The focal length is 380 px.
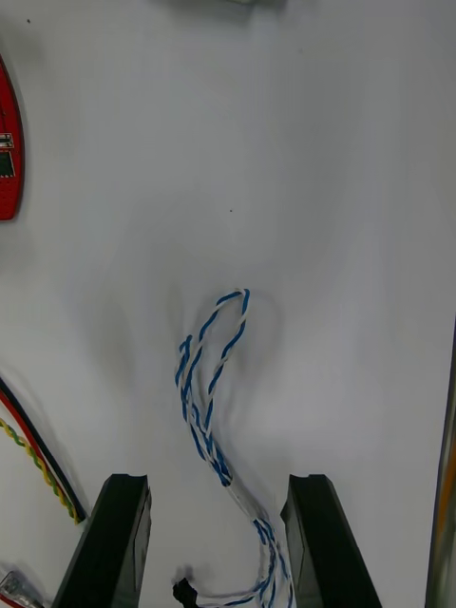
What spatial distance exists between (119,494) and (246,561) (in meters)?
0.09

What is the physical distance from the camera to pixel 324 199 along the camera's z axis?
0.335 feet

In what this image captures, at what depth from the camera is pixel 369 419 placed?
0.13 m

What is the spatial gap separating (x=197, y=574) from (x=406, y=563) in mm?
87

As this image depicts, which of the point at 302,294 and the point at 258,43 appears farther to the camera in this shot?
the point at 302,294

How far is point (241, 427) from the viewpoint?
0.13m

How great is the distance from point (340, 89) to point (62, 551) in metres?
0.20

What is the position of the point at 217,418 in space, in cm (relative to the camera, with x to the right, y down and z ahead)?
(-0.1, 4.0, 13.0)

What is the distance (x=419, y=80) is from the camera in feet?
0.30

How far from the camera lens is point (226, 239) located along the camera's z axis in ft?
0.35

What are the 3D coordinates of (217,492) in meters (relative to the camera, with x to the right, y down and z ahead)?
(-0.001, 0.072, 0.143)

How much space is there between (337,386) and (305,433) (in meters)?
0.02

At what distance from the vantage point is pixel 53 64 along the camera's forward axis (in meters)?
0.09

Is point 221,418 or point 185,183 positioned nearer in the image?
point 185,183

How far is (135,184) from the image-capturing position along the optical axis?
10.3 centimetres

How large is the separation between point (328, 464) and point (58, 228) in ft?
0.40

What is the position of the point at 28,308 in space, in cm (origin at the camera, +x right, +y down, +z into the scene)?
(-6.0, 0.1, 11.8)

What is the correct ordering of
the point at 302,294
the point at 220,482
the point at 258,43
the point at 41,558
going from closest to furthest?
1. the point at 258,43
2. the point at 302,294
3. the point at 220,482
4. the point at 41,558

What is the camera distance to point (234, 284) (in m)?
0.11

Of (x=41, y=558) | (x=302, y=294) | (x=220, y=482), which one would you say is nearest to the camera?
(x=302, y=294)

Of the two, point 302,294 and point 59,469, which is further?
point 59,469

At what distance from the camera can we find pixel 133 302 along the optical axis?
11.6 centimetres

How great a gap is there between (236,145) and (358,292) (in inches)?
2.15
